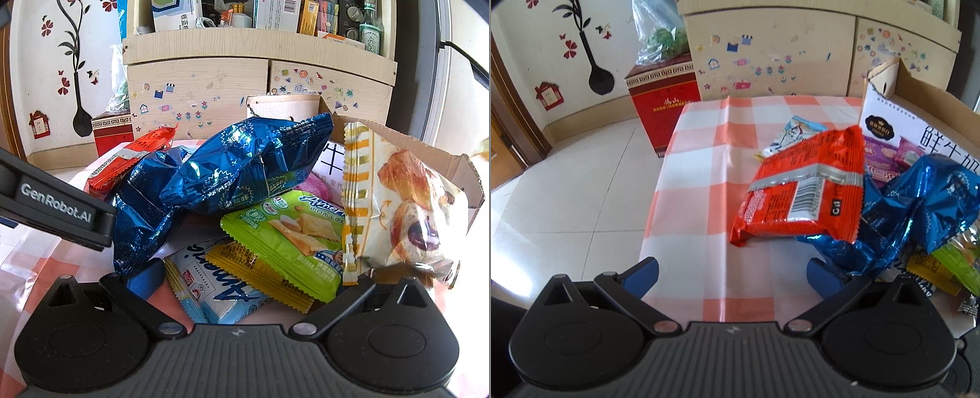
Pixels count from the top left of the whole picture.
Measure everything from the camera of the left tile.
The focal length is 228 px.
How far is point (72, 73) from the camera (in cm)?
68.5
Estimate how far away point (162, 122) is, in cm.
39.9
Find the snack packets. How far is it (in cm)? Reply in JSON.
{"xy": [244, 171], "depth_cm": 9.6}
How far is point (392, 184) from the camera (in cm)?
8.2
